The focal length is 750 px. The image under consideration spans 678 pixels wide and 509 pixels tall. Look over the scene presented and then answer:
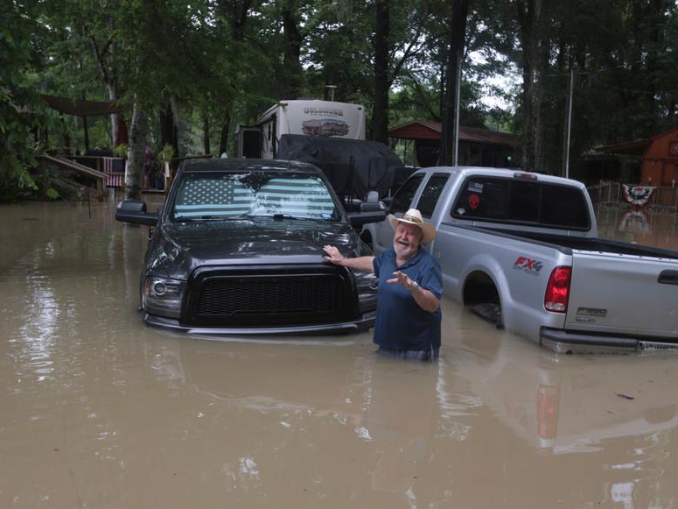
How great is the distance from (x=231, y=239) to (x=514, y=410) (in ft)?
9.35

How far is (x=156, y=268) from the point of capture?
649cm

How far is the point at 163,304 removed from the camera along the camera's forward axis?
21.1 ft

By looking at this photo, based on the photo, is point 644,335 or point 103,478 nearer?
point 103,478

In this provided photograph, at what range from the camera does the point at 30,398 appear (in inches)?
204

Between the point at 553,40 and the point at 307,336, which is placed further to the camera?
the point at 553,40

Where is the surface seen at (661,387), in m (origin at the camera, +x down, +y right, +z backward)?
(1.04, 2.52, -5.85)

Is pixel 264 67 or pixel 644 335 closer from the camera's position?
pixel 644 335

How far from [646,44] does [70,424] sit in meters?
40.0

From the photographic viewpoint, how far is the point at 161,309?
646 cm

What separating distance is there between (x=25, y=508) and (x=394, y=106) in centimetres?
4357

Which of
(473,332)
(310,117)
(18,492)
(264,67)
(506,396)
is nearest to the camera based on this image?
(18,492)

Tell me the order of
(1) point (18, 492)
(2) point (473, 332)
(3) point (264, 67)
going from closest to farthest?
(1) point (18, 492) < (2) point (473, 332) < (3) point (264, 67)

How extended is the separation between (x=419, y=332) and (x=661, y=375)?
2.07 metres

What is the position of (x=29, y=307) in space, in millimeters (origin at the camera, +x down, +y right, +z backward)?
(577, -3404, -8315)

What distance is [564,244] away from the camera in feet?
27.3

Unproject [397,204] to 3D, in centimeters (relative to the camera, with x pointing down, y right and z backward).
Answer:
(-68, 80, -1024)

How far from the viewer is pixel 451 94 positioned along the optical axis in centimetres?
2159

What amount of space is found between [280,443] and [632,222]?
73.4 ft

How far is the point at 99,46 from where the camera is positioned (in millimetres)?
33110

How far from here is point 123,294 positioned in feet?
29.9

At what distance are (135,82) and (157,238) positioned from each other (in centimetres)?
950

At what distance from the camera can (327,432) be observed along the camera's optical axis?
15.4ft
